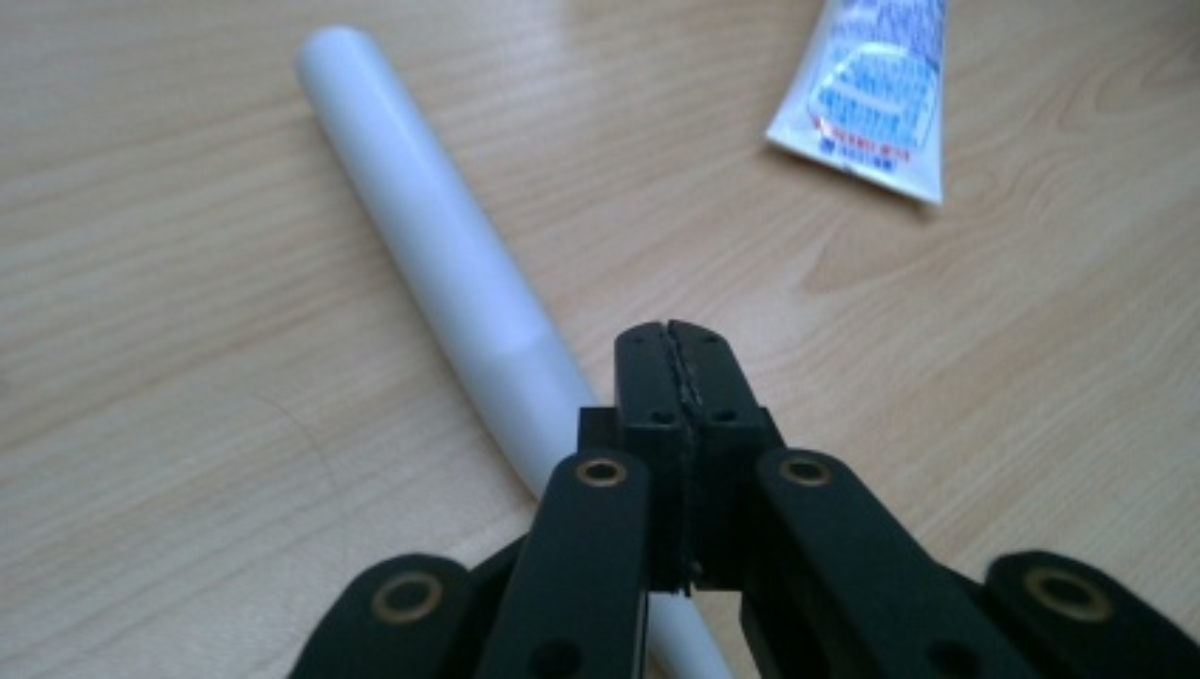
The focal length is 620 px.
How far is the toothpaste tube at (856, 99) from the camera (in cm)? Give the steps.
True span: about 5.2 cm
Opposite edges: (785, 99), (941, 101)
Apparent span = sqrt((941 - 785)^2 + (101 - 99)^2) = 156 px
Distance from the camera = focal length * true span / apparent span = 620 * 5.2 / 156 = 20.7 cm
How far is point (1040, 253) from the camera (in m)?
0.21
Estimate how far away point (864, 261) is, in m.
0.19
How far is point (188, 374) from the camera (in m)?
0.14
